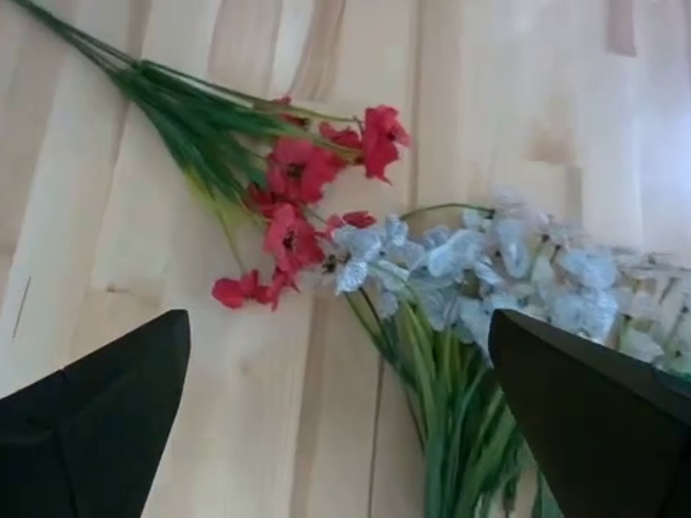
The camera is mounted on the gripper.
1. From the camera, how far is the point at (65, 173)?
The camera is separated from the point at (65, 173) by 27.0 cm.
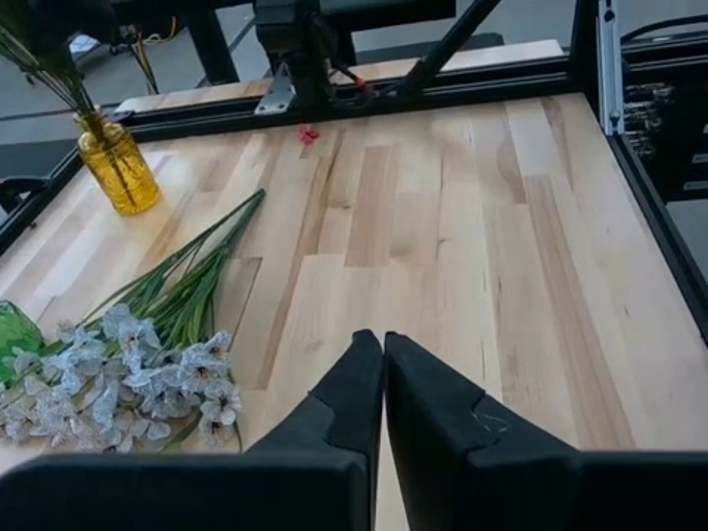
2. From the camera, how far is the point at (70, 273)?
The camera is separated from the point at (70, 273) by 53.0 cm.
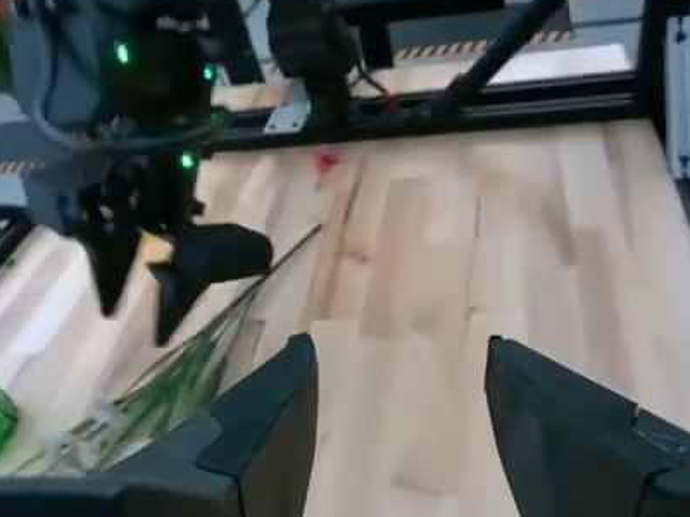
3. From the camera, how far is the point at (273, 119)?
The camera is separated from the point at (273, 119) by 71.8 cm.
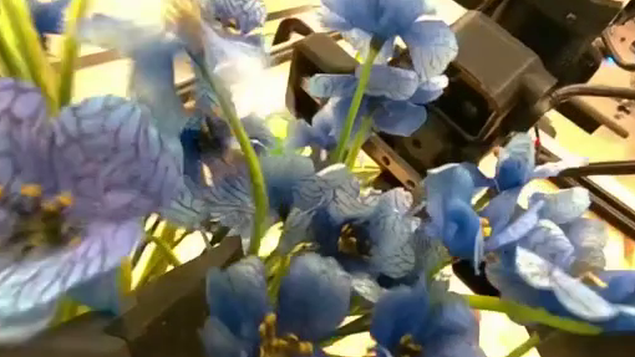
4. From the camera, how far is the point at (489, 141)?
The camera is separated from the point at (489, 141) by 19.5 cm.
